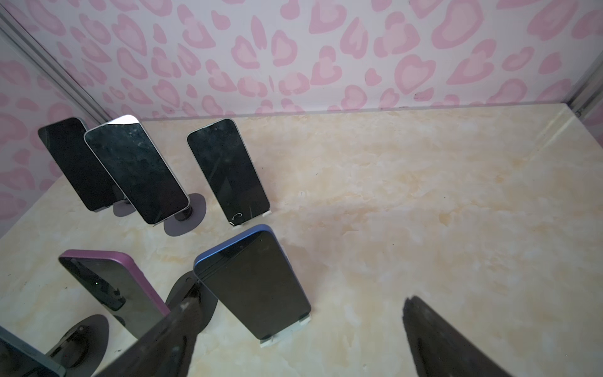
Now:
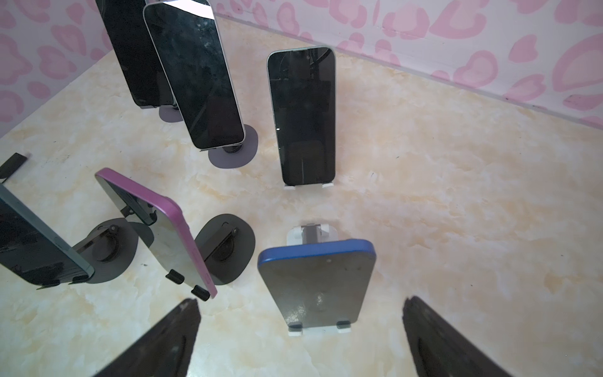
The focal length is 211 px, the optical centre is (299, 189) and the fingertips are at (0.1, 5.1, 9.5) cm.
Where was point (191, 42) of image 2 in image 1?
[126, 146]
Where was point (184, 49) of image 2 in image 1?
[122, 152]
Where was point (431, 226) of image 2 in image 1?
[353, 214]
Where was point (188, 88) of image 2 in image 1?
[132, 179]
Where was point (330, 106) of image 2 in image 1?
[246, 155]
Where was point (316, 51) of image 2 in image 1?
[220, 123]
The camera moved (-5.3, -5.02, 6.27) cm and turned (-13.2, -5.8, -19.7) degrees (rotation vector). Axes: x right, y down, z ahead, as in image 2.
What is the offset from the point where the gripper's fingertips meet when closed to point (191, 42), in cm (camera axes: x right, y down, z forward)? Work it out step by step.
Same point in image 1: (126, 146)
Lens distortion: small
Without the rotation = (126, 146) rotated by (13.2, 5.8, 19.7) degrees = (176, 42)
Shift in x = 176 − 191 = -15 px
Pixels from centre = 176 − 299 = -123 px
Depth = (focal length × move right − pixels from centre × move ahead) ÷ shift = (211 × (-5.3) − (-123) × 6.27) ÷ (-15) = (-1118.3 − (-771.21)) ÷ (-15) = -347.09 ÷ (-15) = 23.1 cm
Right of the camera ≈ -11.8 cm
Down from the camera ≈ -15.1 cm
Offset = (right, down, depth) − fingertips = (-11.8, -15.1, 23.1) − (0.1, 5.1, 9.5) = (-11.9, -20.2, 13.6) cm
Would the fingertips close on that exact spot? no
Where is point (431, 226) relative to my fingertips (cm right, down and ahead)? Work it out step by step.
Same point in image 1: (353, 214)
Lens distortion: small
Without the rotation = (353, 214) rotated by (13.2, 5.8, 19.7) degrees = (372, 187)
Shift in x = 372 − 431 = -59 px
Pixels from centre = 372 − 299 = 73 px
Depth = (focal length × move right − pixels from centre × move ahead) ÷ shift = (211 × (-5.3) − 73 × 6.27) ÷ (-59) = (-1118.3 − 457.71) ÷ (-59) = -1576.01 ÷ (-59) = 26.7 cm
Right of the camera ≈ 16.7 cm
Down from the camera ≈ 4.4 cm
Offset = (right, down, depth) − fingertips = (16.7, 4.4, 26.7) − (0.1, 5.1, 9.5) = (16.6, -0.7, 17.2) cm
Would the fingertips close on that exact spot? no
